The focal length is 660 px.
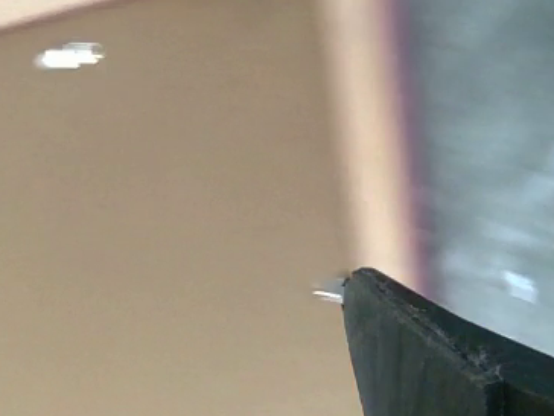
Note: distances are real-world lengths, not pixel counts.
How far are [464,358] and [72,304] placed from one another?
0.238 meters

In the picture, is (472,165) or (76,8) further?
(76,8)

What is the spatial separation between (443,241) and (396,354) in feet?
0.362

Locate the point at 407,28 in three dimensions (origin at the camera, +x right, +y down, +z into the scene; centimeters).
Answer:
(3.9, -5.5, 20.9)

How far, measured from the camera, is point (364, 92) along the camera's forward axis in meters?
0.220

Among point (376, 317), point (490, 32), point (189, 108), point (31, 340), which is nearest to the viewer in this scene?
point (376, 317)

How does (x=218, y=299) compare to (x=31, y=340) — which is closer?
(x=218, y=299)

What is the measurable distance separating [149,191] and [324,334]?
0.289 ft

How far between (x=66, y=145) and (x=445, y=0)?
161 mm

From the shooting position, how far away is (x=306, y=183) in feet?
0.774

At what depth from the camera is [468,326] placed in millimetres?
110

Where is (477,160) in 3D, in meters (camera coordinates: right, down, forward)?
(0.060, -0.014, 0.213)

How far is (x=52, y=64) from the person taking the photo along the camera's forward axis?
0.266 m

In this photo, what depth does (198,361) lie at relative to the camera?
277 millimetres

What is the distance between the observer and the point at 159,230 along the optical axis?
0.267 m

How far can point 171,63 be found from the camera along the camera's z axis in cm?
24.4

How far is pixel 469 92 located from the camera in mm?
208

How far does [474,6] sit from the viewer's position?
20.1 centimetres

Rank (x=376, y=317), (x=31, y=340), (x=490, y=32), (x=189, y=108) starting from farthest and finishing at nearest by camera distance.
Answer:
(x=31, y=340) > (x=189, y=108) > (x=490, y=32) > (x=376, y=317)

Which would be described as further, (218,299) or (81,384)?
(81,384)

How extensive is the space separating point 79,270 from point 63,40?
102 millimetres

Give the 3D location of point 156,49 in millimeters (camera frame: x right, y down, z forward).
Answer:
(-46, -60, 245)

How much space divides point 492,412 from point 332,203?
15.2cm
